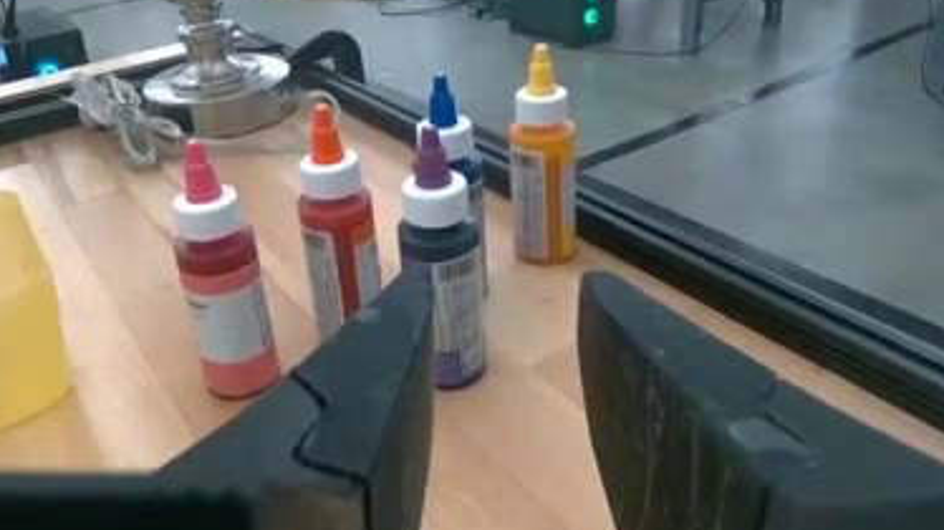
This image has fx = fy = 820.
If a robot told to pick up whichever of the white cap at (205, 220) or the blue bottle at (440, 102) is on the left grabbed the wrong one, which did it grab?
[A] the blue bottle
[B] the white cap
A
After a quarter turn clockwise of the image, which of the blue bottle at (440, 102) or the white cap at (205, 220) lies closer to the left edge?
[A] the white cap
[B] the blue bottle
A
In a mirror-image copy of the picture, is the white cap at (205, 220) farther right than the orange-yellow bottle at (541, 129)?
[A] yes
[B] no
A
